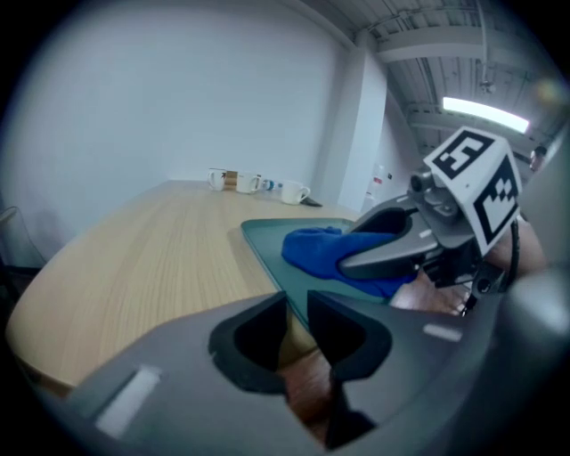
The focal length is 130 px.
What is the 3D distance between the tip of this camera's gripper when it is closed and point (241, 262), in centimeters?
8.5

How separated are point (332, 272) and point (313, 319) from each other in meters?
0.06

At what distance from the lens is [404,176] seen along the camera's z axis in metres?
2.44

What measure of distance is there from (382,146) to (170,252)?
2.58 m

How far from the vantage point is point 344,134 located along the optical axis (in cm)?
101.7

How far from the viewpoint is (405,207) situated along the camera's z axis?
0.406ft

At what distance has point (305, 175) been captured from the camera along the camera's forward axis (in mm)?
1129

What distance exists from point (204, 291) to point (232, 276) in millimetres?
34

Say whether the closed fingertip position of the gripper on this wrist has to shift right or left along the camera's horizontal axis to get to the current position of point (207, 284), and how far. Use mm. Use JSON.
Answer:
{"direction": "left", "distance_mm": 90}

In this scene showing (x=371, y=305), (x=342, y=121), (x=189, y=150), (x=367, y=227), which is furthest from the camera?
(x=342, y=121)

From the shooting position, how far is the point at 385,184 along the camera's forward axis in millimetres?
2077

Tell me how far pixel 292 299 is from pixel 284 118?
1.14 m

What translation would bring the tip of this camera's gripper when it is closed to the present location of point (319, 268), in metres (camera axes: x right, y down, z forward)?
(0.026, -0.005, 0.036)

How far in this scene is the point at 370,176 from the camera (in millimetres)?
1219

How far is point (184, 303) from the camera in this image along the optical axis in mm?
90

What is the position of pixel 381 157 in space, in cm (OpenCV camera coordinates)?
(147.9, -110.5, 174.7)

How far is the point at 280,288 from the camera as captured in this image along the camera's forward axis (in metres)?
0.13

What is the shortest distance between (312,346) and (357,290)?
8.9cm

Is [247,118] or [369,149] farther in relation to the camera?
[369,149]

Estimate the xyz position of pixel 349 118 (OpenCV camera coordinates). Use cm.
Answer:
(54.5, -96.8, 95.2)

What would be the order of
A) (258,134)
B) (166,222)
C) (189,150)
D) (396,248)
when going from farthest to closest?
(258,134), (189,150), (166,222), (396,248)

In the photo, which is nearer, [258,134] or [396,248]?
[396,248]

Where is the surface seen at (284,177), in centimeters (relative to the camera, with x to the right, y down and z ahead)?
(-3.6, -39.4, 104.6)

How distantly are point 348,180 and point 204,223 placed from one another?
117.3 centimetres

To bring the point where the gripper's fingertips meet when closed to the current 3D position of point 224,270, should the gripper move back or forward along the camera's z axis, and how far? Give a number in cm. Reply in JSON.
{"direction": "forward", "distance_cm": 3.2}

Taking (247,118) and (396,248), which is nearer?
(396,248)

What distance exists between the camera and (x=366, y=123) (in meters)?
0.96
